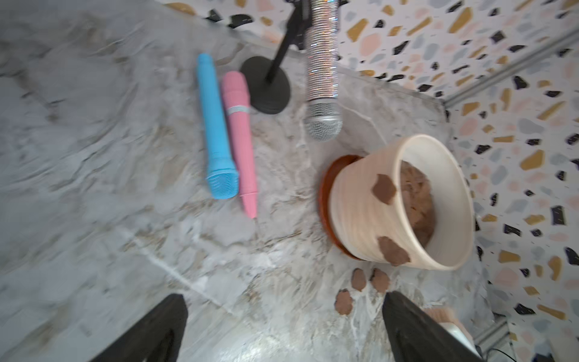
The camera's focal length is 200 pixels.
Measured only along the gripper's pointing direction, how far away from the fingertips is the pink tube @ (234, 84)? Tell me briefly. I'd say 314 mm.
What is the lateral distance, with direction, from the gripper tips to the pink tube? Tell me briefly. Approximately 86 mm to the left.
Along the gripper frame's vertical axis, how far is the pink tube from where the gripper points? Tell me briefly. Looks like 79 mm up.
